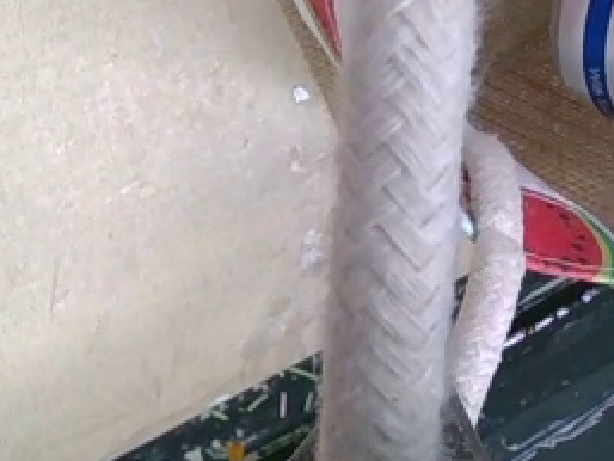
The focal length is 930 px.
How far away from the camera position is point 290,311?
1.100ft

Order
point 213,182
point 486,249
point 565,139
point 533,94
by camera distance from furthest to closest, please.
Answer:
point 213,182, point 533,94, point 565,139, point 486,249

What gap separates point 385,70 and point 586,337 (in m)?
0.368

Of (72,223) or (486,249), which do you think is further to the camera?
(72,223)

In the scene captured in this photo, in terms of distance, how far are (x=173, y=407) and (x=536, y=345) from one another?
15.9 cm

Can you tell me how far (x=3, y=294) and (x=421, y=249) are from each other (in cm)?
24.5

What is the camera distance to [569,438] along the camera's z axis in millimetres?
422

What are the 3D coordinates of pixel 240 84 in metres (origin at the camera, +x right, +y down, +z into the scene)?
(-0.020, -0.045, 0.294)

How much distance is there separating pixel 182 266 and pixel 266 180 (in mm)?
39

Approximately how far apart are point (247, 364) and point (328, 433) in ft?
0.884

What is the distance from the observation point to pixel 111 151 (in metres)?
0.285

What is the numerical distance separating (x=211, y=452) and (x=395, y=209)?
0.297 m

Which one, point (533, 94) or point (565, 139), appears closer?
point (565, 139)

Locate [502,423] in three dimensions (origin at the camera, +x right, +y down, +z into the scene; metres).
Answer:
(0.087, 0.086, 0.404)

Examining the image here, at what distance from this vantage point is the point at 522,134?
0.261m

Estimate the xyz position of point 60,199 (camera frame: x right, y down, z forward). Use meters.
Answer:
(-0.070, -0.009, 0.284)

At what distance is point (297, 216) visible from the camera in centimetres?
32.1

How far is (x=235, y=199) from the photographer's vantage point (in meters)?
0.308

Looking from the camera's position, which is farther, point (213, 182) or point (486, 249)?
point (213, 182)

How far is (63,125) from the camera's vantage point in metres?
0.276

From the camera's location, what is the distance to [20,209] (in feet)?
0.919

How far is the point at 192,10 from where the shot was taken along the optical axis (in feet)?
0.914

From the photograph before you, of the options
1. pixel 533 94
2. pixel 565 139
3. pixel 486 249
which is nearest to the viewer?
pixel 486 249
